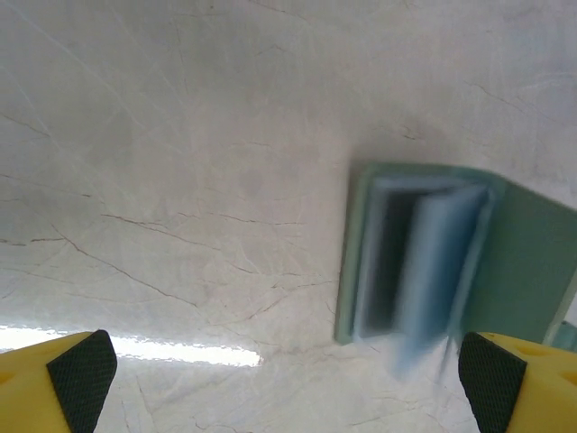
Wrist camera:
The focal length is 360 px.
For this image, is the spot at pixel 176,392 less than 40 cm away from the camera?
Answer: Yes
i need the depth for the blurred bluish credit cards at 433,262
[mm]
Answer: 209 mm
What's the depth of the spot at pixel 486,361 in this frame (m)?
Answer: 0.081 m
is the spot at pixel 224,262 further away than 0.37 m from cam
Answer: No
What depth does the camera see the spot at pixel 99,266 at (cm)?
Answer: 13.5 cm
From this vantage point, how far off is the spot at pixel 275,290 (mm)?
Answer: 175 mm
